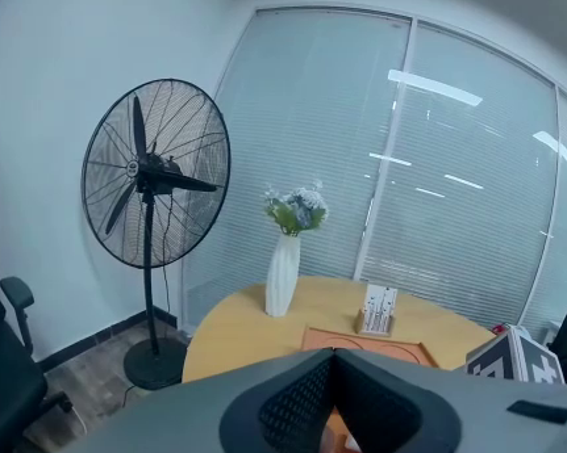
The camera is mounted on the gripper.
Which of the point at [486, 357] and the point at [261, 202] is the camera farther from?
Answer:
the point at [261, 202]
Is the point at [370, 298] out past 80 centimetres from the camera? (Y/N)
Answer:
N
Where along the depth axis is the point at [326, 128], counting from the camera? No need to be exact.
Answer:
97 centimetres
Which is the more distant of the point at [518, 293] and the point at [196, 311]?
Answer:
the point at [196, 311]
